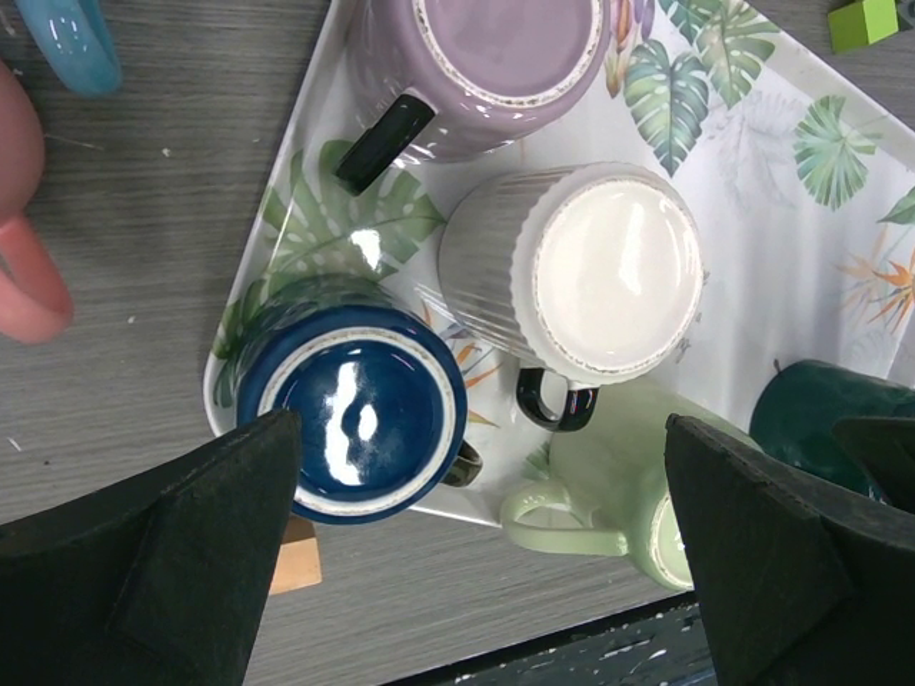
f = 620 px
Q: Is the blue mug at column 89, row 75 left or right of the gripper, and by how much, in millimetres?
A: 113 left
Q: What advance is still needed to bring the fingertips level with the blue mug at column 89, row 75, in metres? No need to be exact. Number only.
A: 0.09
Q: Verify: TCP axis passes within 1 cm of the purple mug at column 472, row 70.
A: no
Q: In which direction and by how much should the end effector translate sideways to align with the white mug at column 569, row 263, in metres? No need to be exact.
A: 0.03 right
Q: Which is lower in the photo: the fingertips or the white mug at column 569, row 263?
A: the fingertips
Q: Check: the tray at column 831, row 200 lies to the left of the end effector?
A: no
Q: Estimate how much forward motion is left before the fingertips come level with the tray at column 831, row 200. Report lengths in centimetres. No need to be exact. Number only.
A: 24
